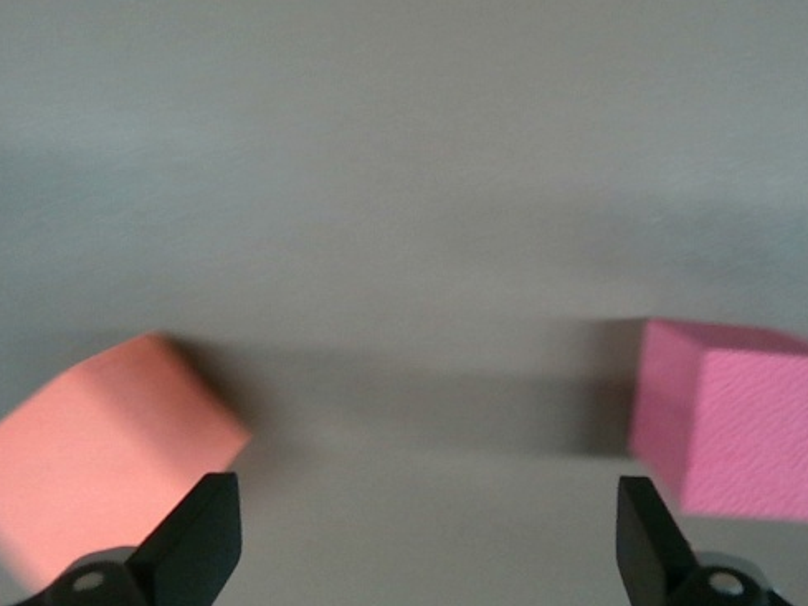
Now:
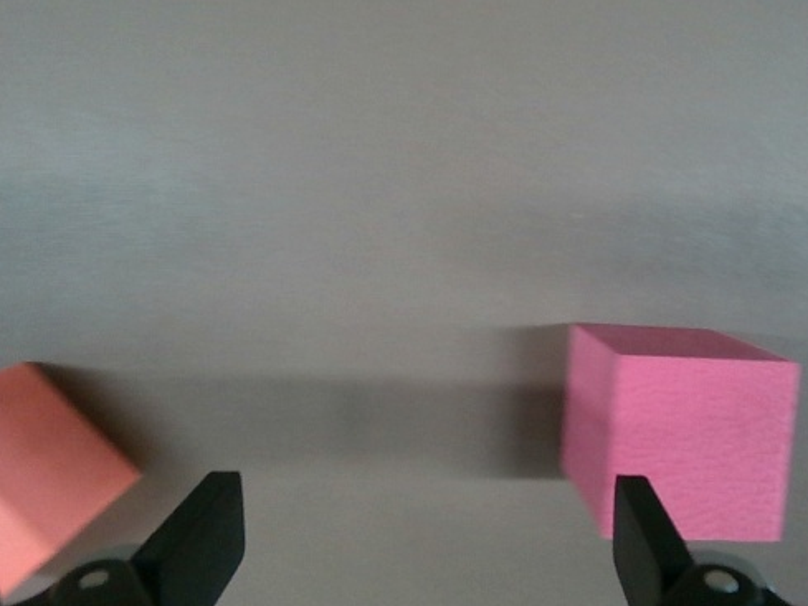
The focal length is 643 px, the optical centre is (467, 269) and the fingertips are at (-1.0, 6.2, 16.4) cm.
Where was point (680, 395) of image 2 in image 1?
[754, 388]
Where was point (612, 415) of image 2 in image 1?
[689, 403]
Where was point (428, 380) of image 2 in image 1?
[512, 364]
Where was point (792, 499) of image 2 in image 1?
out of view
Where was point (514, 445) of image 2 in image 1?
[590, 427]
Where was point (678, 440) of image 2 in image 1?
[751, 428]
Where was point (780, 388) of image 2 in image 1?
out of view
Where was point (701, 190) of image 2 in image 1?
[772, 200]
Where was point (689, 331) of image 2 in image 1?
[759, 329]
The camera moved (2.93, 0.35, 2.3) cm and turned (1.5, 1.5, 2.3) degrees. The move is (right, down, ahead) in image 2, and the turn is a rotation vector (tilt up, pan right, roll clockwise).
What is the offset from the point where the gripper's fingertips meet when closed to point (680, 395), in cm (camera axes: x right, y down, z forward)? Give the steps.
Match in image 1: (754, 388)
Lens distortion: small
With the camera's turn undone = (754, 388) rotated by (-1.5, -1.5, -2.3) degrees = (740, 393)
Parallax in x = 740 − 680 = 60 px
Pixels from centre = 740 − 467 = 273 px
Depth = (focal length × move right − pixels from centre × move ahead) ÷ parallax = (643 × 2.93 − 273 × 2.3) ÷ 60 = (1883.99 − 627.9) ÷ 60 = 1256.09 ÷ 60 = 20.9 cm
Right of the camera = (x − centre x) × depth ÷ focal length = (680 − 467) × 20.9 ÷ 643 = 6.9 cm
Down from the camera = (y − centre y) × depth ÷ focal length = (395 − 269) × 20.9 ÷ 643 = 4.1 cm
From the fingertips = (right, down, depth) − fingertips = (6.9, 4.1, 20.9) − (-1.0, 6.2, 16.4) = (7.9, -2.1, 4.5) cm
Between the fingers? no
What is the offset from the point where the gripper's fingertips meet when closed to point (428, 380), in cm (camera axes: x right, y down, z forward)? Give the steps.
Match in image 1: (512, 364)
Lens distortion: small
With the camera's turn undone = (512, 364) rotated by (-1.5, -1.5, -2.3) degrees = (499, 380)
Parallax in x = 499 − 428 = 71 px
Pixels from centre = 499 − 467 = 32 px
Depth = (focal length × move right − pixels from centre × move ahead) ÷ parallax = (643 × 2.93 − 32 × 2.3) ÷ 71 = (1883.99 − 73.6) ÷ 71 = 1810.39 ÷ 71 = 25.5 cm
Right of the camera = (x − centre x) × depth ÷ focal length = (428 − 467) × 25.5 ÷ 643 = -1.5 cm
Down from the camera = (y − centre y) × depth ÷ focal length = (380 − 269) × 25.5 ÷ 643 = 4.4 cm
From the fingertips = (right, down, depth) − fingertips = (-1.5, 4.4, 25.5) − (-1.0, 6.2, 16.4) = (-0.5, -1.8, 9.1) cm
Between the fingers? no
